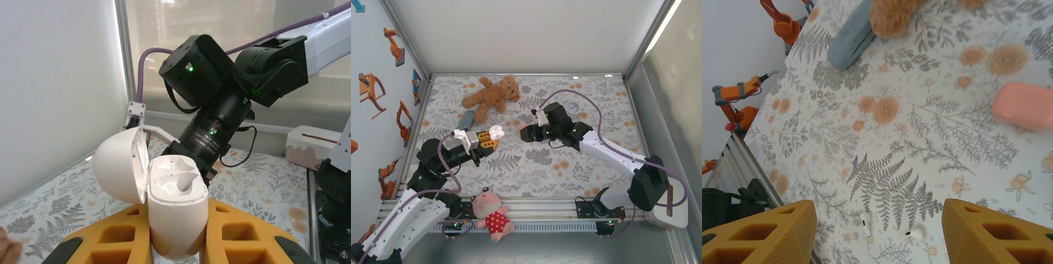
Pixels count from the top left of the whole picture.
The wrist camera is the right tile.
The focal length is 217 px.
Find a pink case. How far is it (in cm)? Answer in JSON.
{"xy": [1022, 105], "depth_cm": 22.1}
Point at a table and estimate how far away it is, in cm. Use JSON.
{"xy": [921, 137], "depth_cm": 29.7}
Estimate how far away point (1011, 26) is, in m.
0.268
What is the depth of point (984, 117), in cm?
25.9
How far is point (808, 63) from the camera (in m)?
0.495
